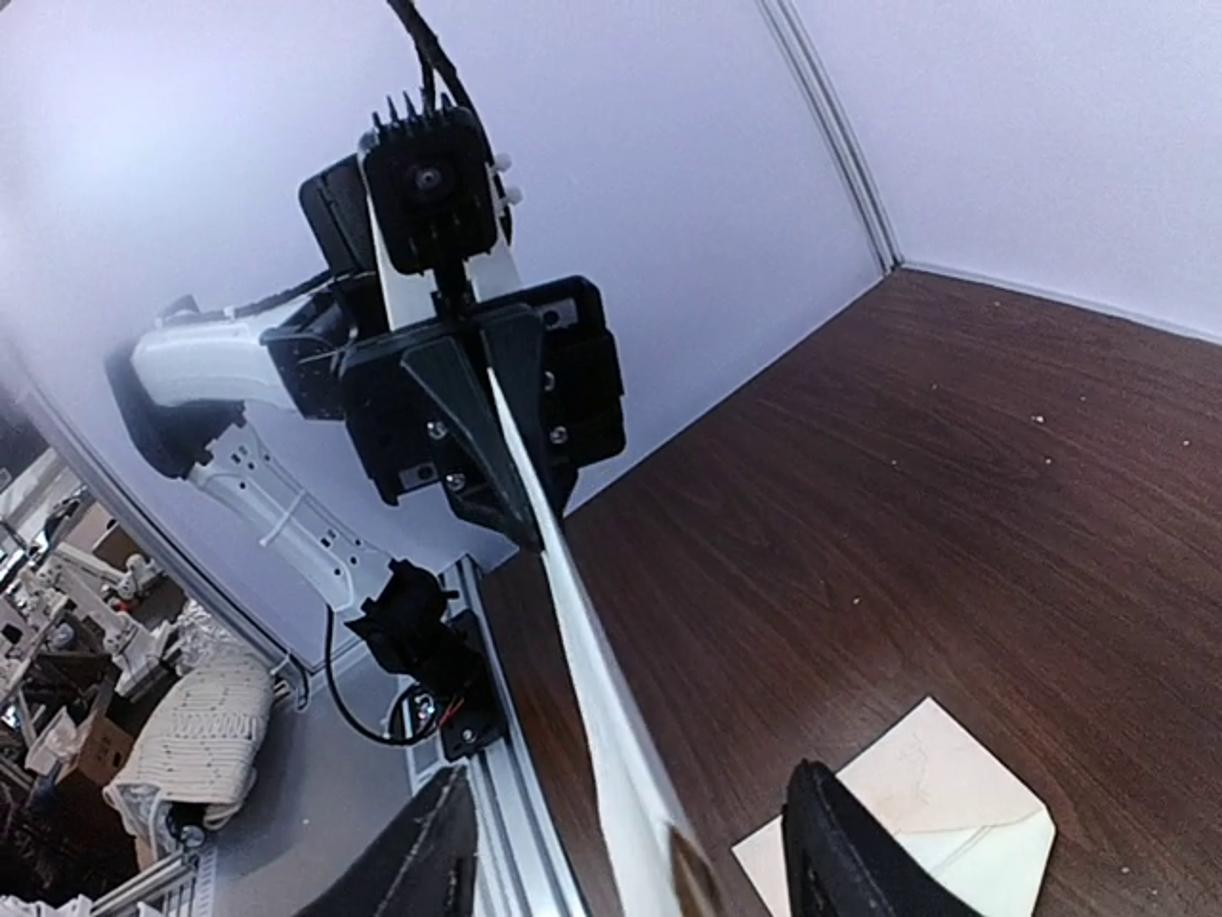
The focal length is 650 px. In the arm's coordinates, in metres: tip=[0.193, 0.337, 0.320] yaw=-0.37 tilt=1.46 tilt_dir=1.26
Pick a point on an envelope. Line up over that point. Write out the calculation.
Envelope: pixel (948, 801)
Going straight down, the gripper lands: below the image
Offset right in the image ≈ 0.045 m
Offset up in the image ≈ 0.110 m
Image right, in the arm's axes = (cos(yaw), sin(yaw)) = (cos(-0.37), sin(-0.37)) = (0.932, -0.362)
Image up, in the arm's axes = (-sin(yaw), cos(yaw)) = (0.362, 0.932)
Move = offset right · image right + offset up · image up = 0.045 · (0.932, -0.362) + 0.110 · (0.362, 0.932) = (0.082, 0.086) m
New position = tip + move = (0.193, 0.337) + (0.082, 0.086) = (0.275, 0.423) m
Distance to move = √(0.082² + 0.086²) = 0.119 m
Already lined up (within 0.02 m)? 0.119 ≥ 0.02, so no
